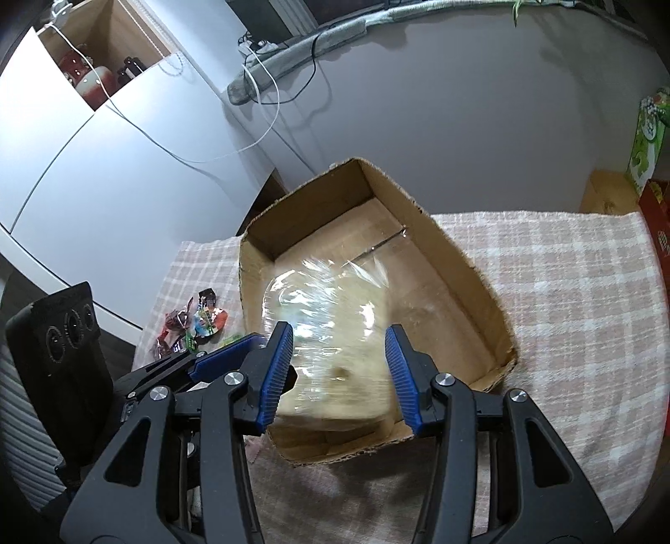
Checking: how far is pixel (x=247, y=375) from my camera right now? (in cm) Just the number. -> 7.9
Compute the depth of pixel (x=464, y=313) in camera coordinates. (in cm) Just the number. -> 18.9
Now find how far pixel (x=306, y=117) is from pixel (x=464, y=313). (in cm) Just the number. -> 61.9
